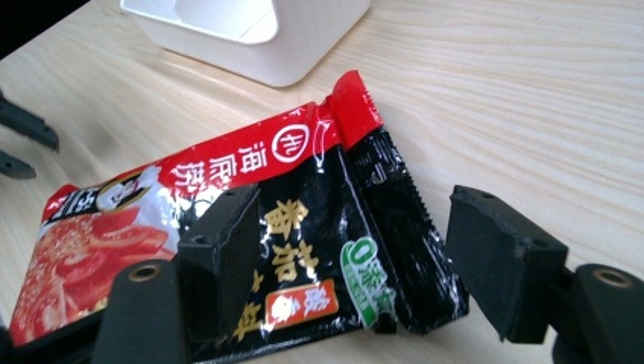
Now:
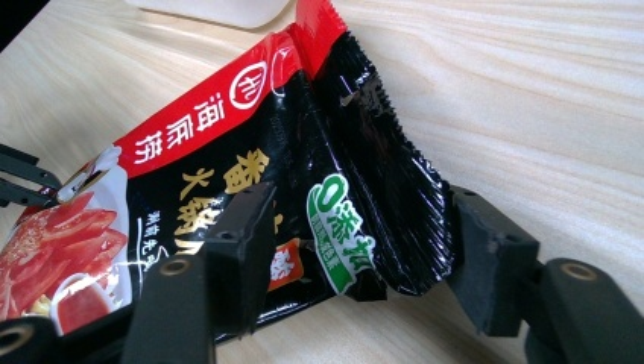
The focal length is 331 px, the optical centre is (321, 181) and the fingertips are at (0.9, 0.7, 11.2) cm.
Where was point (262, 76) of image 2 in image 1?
[303, 138]
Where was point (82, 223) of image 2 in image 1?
[134, 238]
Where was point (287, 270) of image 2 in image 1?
[324, 304]
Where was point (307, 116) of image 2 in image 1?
[344, 185]
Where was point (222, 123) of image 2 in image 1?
[264, 170]
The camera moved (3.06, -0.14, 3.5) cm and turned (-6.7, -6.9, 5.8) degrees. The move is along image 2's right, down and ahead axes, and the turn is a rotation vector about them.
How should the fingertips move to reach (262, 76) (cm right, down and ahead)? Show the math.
In image 1: (303, 138)
Lens distortion: small
Without the rotation = (303, 138) rotated by (6.7, 6.9, -5.8) degrees = (337, 98)
Parallax in x = 337 - 262 = 75 px
Pixels from centre = 337 - 321 = 16 px
Depth = (focal length * move right - pixels from centre * move ahead) / parallax = (331 * 3.06 - 16 * 3.5) / 75 = (1012.86 - 56) / 75 = 956.86 / 75 = 12.8 cm
Right of the camera = (x - centre x) * depth / focal length = (262 - 321) * 12.8 / 331 = -2.3 cm
Down from the camera = (y - centre y) * depth / focal length = (76 - 181) * 12.8 / 331 = -4.1 cm
From the fingertips = (right, down, depth) - fingertips = (-2.3, -4.1, 12.8) - (0.9, 0.7, 11.2) = (-3.2, -4.8, 1.6) cm
If I closed now, would that point be between the fingertips? no
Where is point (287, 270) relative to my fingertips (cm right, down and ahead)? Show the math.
In image 1: (324, 304)
Lens distortion: small
Without the rotation = (324, 304) rotated by (6.7, 6.9, -5.8) degrees = (374, 260)
Parallax in x = 374 - 287 = 87 px
Pixels from centre = 374 - 321 = 53 px
Depth = (focal length * move right - pixels from centre * move ahead) / parallax = (331 * 3.06 - 53 * 3.5) / 87 = (1012.86 - 185.5) / 87 = 827.36 / 87 = 9.5 cm
Right of the camera = (x - centre x) * depth / focal length = (287 - 321) * 9.5 / 331 = -1.0 cm
Down from the camera = (y - centre y) * depth / focal length = (270 - 181) * 9.5 / 331 = 2.6 cm
From the fingertips = (right, down, depth) - fingertips = (-1.0, 2.6, 9.5) - (0.9, 0.7, 11.2) = (-1.9, 1.9, -1.7) cm
If I closed now, would that point be between the fingertips? maybe
